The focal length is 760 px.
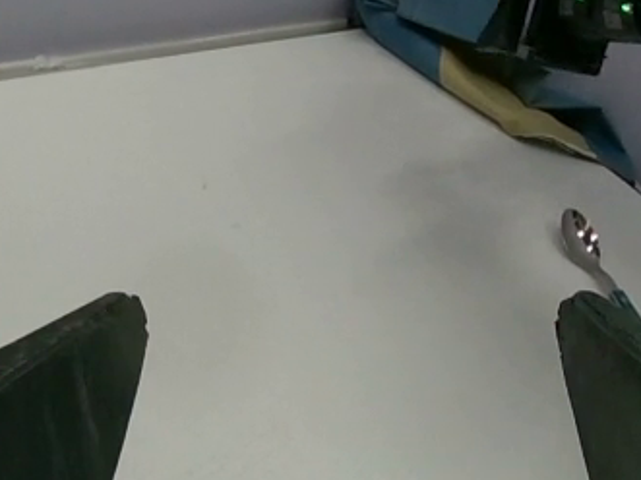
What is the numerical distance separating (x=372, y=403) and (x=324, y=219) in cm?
18.8

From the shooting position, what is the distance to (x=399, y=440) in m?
0.513

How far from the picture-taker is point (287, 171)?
69.5 centimetres

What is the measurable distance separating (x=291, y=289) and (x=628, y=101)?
520mm

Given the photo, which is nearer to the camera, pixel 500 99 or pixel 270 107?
pixel 270 107

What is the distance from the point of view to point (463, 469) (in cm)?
50.8

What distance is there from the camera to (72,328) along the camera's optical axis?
0.399 ft

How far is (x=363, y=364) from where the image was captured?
55.3cm

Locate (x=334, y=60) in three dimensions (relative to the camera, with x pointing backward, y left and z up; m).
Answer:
(-0.865, -0.017, 0.206)

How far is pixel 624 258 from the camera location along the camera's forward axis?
2.383 feet

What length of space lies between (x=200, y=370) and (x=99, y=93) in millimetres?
323

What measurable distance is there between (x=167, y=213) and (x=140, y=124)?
0.118m

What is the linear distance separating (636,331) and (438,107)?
76.3 cm

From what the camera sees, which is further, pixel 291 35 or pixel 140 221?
pixel 291 35

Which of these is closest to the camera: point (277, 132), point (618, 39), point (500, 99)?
point (618, 39)

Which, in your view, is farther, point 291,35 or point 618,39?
point 291,35

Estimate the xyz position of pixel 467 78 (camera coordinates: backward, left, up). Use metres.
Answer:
(-0.867, -0.172, 0.188)

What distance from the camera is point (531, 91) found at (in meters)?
0.901

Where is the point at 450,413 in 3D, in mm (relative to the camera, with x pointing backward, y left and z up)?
(-539, -93, -123)

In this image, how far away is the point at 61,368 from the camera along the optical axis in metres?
0.108

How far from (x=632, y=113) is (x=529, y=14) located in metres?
0.328

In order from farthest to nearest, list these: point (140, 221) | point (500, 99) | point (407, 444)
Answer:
point (500, 99), point (140, 221), point (407, 444)

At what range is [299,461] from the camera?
483mm
